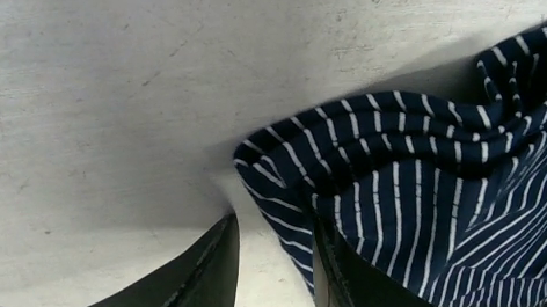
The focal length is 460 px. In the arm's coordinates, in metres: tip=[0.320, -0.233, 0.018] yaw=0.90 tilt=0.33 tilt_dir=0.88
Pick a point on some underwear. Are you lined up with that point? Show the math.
Underwear: pixel (468, 202)
Going straight down, the gripper lands at: (276, 224)
Gap right in the image ~ 0.054 m
Gap up in the image ~ 0.016 m
Image right, in the arm's axes = (cos(yaw), sin(yaw)) = (cos(0.90), sin(0.90)) = (0.622, 0.783)
Image up, in the arm's axes = (-sin(yaw), cos(yaw)) = (-0.783, 0.622)
Move = gap right * image right + gap up * image up = 0.054 * (0.622, 0.783) + 0.016 * (-0.783, 0.622) = (0.021, 0.052) m
New position = tip + move = (0.320, -0.233) + (0.021, 0.052) = (0.341, -0.181) m
Distance to move = sqrt(0.021**2 + 0.052**2) = 0.056 m
Lined up (within 0.02 m)? 0.056 >= 0.02, so no
